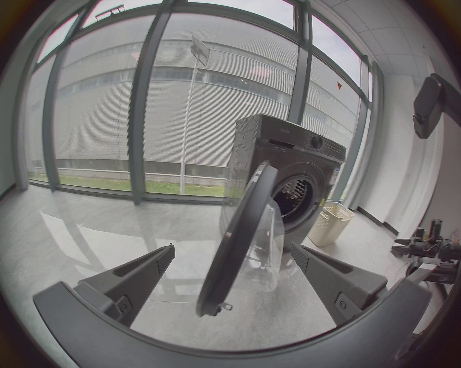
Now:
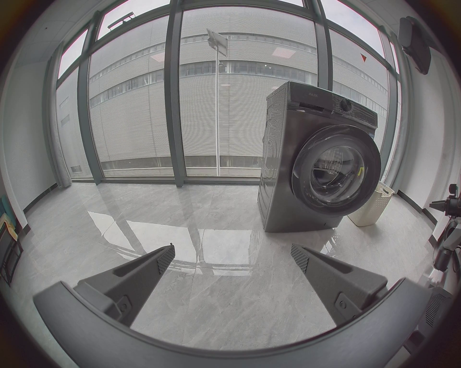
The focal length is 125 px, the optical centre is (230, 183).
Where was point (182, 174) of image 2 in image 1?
[140, 189]
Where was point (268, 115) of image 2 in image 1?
[236, 140]
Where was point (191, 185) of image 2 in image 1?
[150, 203]
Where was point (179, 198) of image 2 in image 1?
[137, 218]
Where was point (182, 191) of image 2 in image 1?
[140, 209]
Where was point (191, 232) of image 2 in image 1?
hidden
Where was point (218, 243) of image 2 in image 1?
[177, 274]
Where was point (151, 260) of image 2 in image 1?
on the gripper
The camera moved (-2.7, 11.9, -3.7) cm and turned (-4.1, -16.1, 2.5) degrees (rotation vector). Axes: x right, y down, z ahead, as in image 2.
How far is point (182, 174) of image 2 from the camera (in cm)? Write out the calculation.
Match in image 1: (140, 189)
Lens distortion: too large to triangulate
Depth ~ 131.4 cm
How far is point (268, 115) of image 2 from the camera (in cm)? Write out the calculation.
Match in image 1: (236, 140)
Lens distortion: too large to triangulate
Depth ~ 69.7 cm
